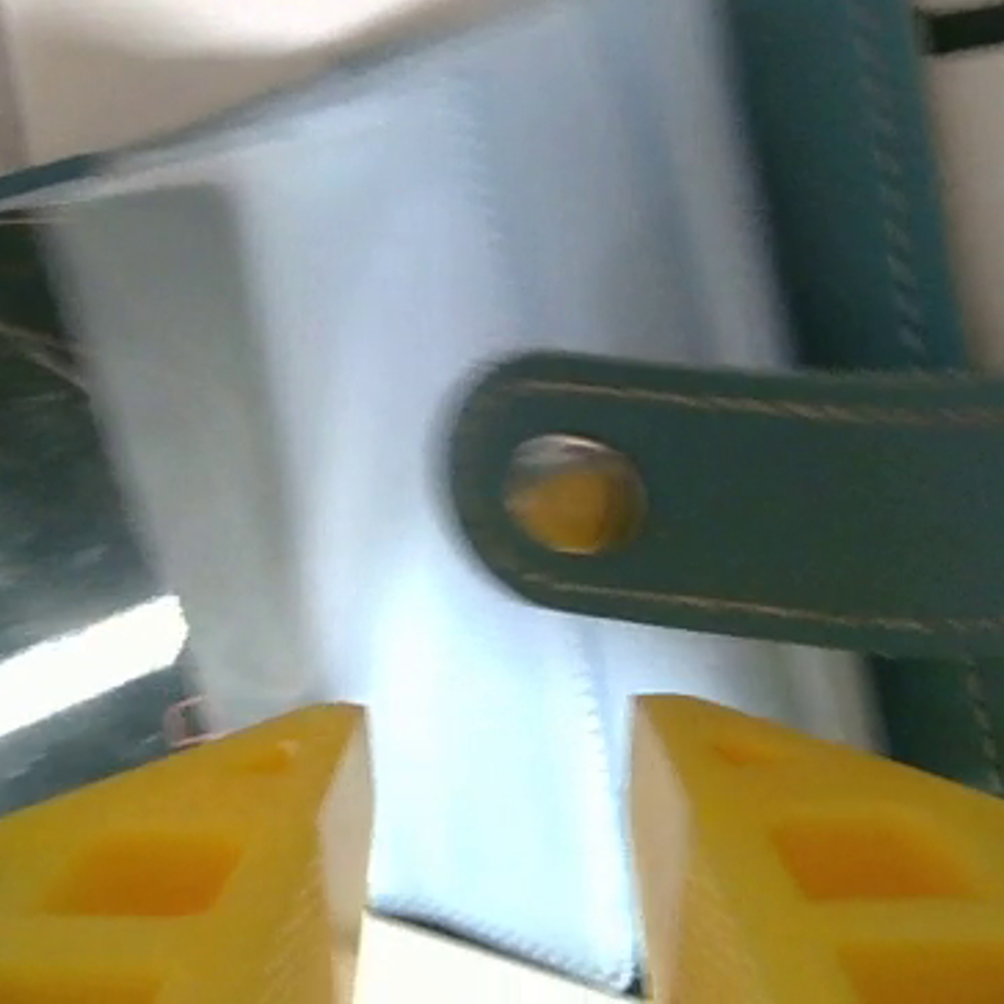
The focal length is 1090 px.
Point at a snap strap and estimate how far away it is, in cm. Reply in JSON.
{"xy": [781, 503], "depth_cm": 8.2}
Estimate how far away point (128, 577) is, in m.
0.120
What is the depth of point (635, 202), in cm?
9.5
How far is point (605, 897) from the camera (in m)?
0.122
